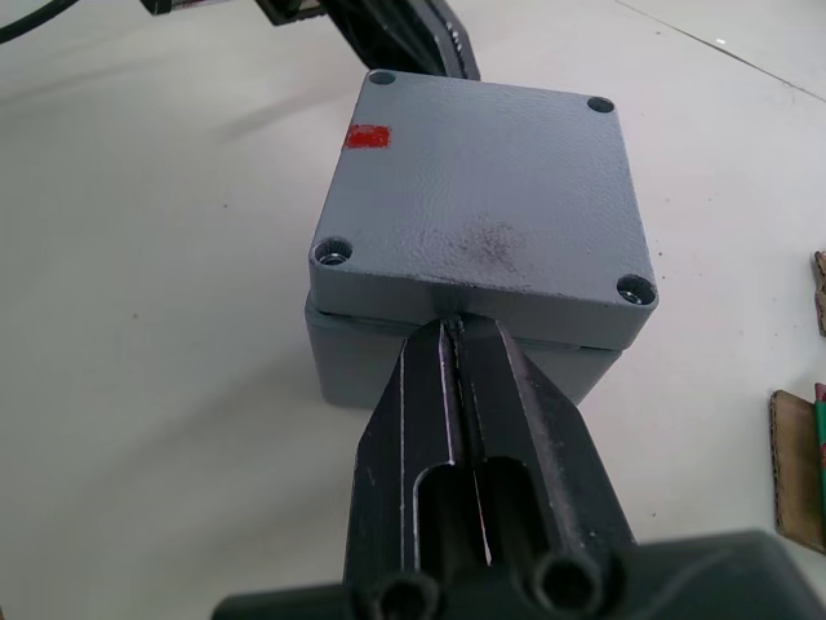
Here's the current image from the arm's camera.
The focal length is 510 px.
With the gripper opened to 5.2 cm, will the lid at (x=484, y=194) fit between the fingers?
nope
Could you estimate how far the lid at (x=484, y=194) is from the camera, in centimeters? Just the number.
11.0
